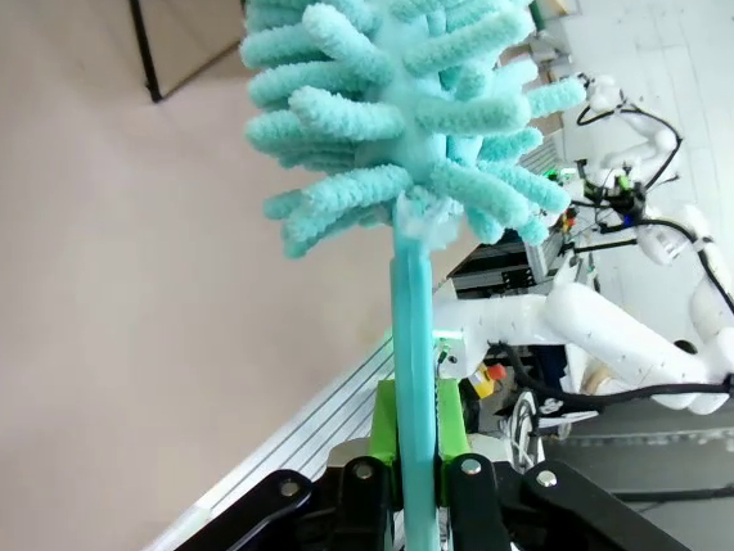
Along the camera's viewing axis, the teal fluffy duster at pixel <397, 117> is 10.4 cm out.
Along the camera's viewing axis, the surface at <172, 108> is 43.4 cm out.
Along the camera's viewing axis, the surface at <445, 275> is 87.3 cm out.
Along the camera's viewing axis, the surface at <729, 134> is 251.3 cm out.
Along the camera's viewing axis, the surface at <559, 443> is 340.6 cm out.
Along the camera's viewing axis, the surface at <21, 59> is 29.6 cm out.
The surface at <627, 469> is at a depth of 286.5 cm.
